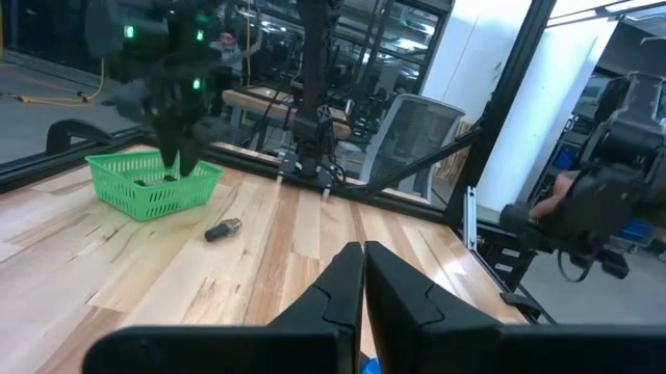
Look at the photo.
Q: depth of the surface at (15,144)
A: ~2.42 m
Q: depth of the surface at (560,57)
A: ~3.36 m
Q: depth of the surface at (584,73)
A: ~3.38 m
Q: depth of the surface at (291,254)
A: ~0.48 m
Q: depth of the surface at (51,282)
A: ~0.31 m
